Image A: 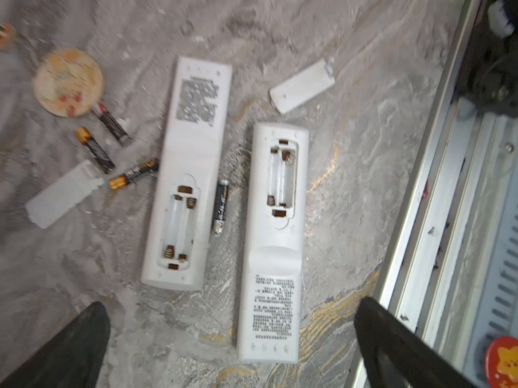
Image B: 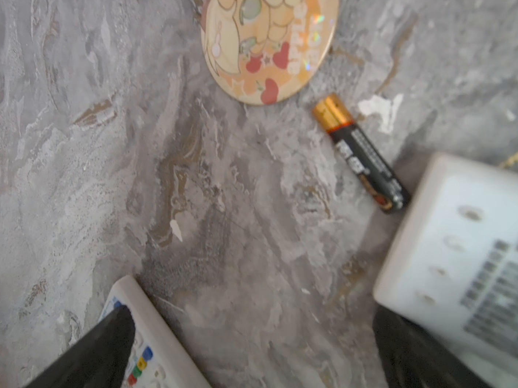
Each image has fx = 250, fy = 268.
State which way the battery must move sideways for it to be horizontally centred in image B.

left

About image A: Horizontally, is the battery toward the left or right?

left

